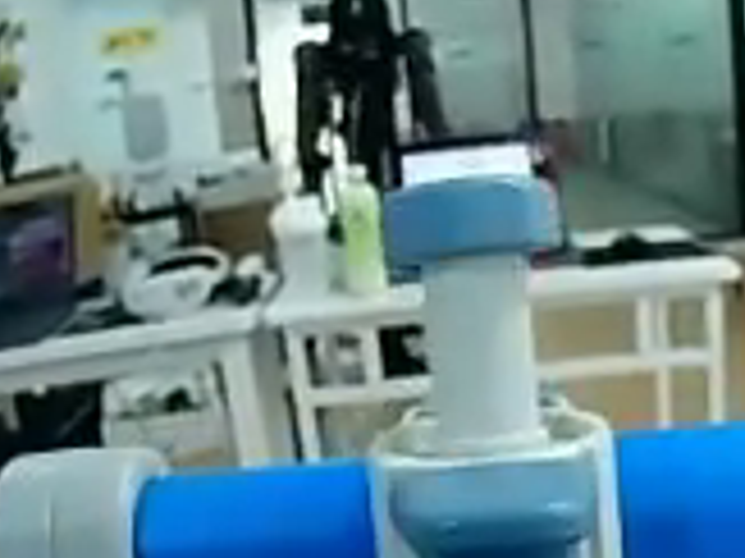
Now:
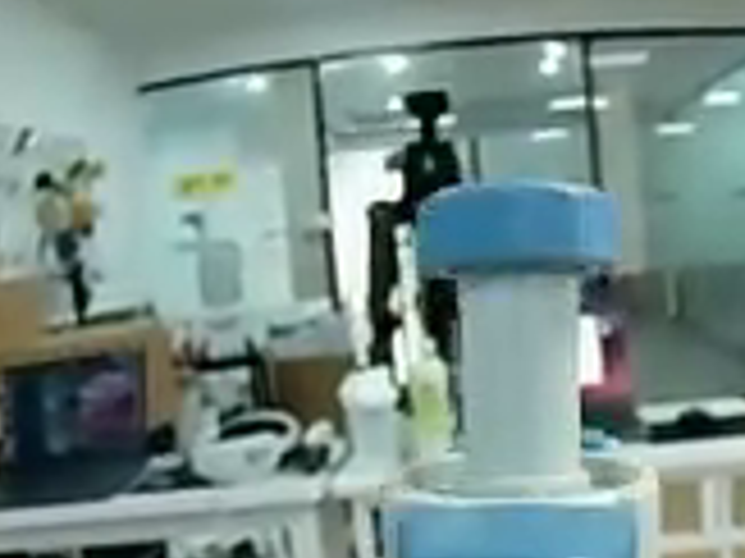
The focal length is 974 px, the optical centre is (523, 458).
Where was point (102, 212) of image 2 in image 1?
[26, 74]
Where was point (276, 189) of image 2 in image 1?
[202, 43]
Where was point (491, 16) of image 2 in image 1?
out of view
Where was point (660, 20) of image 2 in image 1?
out of view
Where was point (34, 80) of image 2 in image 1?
out of view
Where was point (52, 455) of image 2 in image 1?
out of view
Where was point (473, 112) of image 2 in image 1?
out of view
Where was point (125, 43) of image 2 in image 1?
out of view
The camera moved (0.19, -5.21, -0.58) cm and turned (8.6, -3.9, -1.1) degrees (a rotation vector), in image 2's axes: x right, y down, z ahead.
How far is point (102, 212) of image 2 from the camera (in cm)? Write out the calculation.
Match in image 1: (26, 74)
Lens distortion: too large to triangulate
Estimated depth ≈ 479.9 cm
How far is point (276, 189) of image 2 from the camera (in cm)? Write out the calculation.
Match in image 1: (202, 43)
Lens distortion: too large to triangulate
Estimated depth ≈ 555.7 cm
